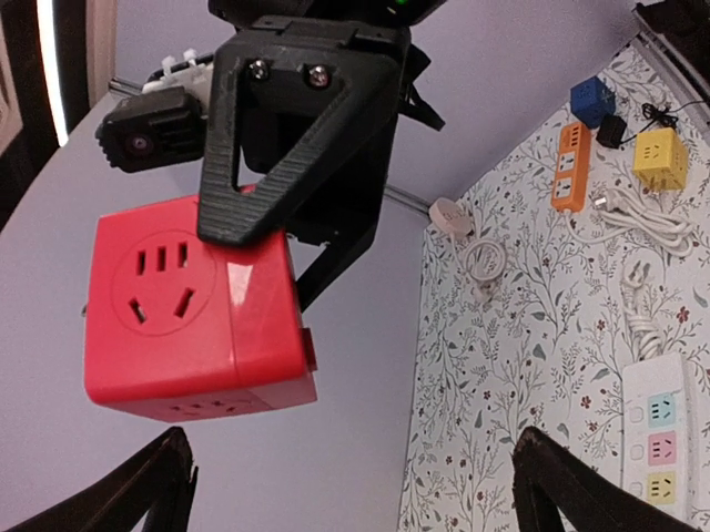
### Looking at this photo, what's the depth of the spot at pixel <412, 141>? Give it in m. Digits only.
0.868

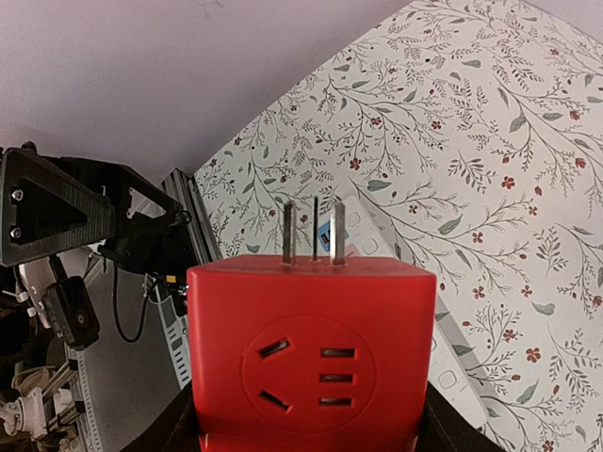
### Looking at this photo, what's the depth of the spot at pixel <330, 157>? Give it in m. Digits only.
0.464

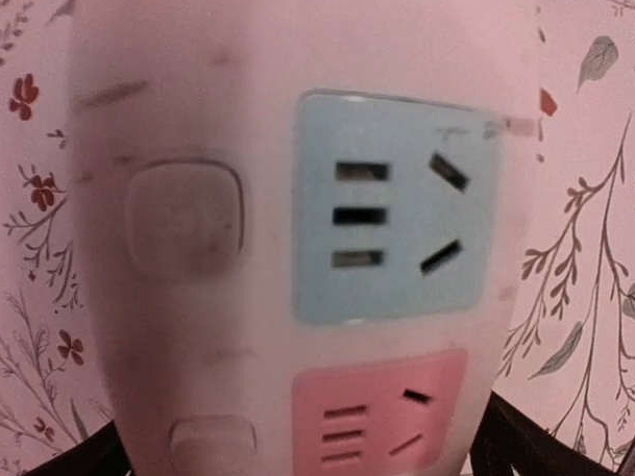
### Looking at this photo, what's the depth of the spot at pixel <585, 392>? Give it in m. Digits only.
0.112

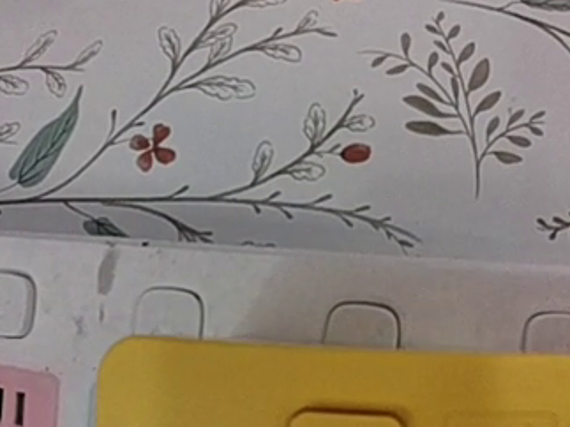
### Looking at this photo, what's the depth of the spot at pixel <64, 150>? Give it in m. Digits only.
0.174

